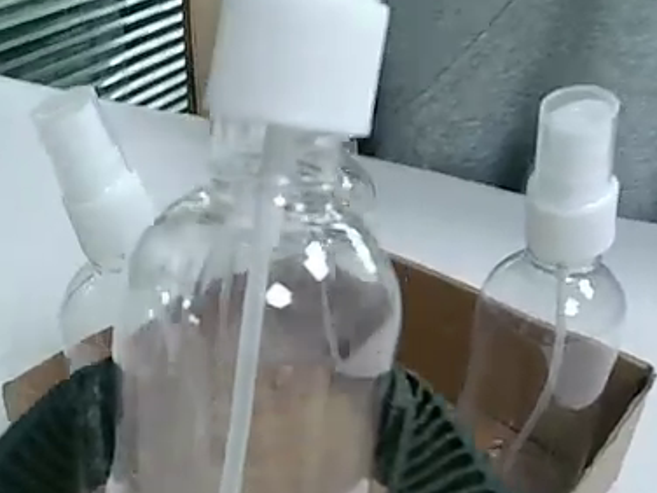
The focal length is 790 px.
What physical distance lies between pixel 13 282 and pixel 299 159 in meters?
0.325

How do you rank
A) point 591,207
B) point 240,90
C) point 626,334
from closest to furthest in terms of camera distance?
point 240,90, point 591,207, point 626,334

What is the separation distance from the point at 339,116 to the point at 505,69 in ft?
1.220

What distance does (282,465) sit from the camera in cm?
12.1

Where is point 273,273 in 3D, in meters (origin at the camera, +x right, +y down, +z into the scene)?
(-0.008, 0.004, 0.114)

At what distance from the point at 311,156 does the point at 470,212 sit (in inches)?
15.05

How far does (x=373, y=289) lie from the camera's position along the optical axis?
12.0cm

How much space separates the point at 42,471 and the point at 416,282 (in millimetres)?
225

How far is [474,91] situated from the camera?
479mm

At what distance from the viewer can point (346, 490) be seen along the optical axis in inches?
5.04

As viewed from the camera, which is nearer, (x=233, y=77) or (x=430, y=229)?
(x=233, y=77)

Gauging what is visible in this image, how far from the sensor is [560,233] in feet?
0.723

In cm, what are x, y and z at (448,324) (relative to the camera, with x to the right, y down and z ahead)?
(4.6, 3.0, 31.2)

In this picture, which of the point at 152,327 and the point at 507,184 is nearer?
the point at 152,327

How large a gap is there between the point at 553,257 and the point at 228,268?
0.451 ft

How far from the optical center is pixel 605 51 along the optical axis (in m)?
0.437

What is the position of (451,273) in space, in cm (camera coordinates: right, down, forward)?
(6.5, 1.5, 42.8)

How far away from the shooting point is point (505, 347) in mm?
243

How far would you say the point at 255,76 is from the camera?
0.111 meters

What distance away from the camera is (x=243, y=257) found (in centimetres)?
11.3

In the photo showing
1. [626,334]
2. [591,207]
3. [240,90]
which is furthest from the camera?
[626,334]

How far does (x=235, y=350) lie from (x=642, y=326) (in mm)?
333

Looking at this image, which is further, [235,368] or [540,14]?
[540,14]
